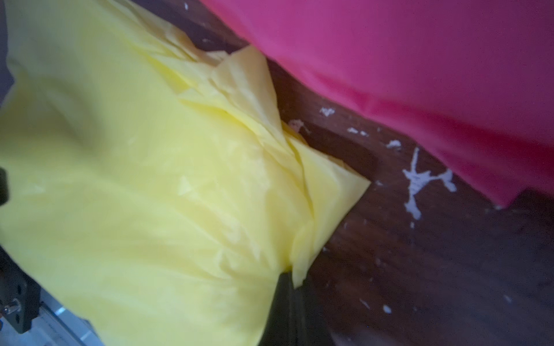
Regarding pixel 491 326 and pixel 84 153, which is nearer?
pixel 491 326

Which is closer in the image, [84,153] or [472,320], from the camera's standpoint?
[472,320]

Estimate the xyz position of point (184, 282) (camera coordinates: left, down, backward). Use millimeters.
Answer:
(46, 49, -93)

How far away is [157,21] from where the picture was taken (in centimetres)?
9.2

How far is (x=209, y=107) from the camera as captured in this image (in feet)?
0.261

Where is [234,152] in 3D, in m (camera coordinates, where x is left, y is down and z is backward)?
(0.019, -0.008, -0.079)

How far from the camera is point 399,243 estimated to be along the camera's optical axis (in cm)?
8.4

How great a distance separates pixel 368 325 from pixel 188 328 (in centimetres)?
8.9

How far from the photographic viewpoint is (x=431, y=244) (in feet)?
0.263

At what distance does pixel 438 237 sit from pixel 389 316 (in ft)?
0.133

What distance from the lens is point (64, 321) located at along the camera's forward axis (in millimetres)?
162

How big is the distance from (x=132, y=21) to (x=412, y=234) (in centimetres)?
15.6

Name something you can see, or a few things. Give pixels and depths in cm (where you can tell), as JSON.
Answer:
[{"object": "yellow raincoat", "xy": [150, 194], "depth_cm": 9.3}, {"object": "pink raincoat", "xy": [419, 74]}]

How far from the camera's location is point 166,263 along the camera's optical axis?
0.095 metres

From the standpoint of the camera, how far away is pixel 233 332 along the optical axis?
9.5 cm

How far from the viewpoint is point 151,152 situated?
9.0 cm

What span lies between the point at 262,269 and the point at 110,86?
11.0 centimetres
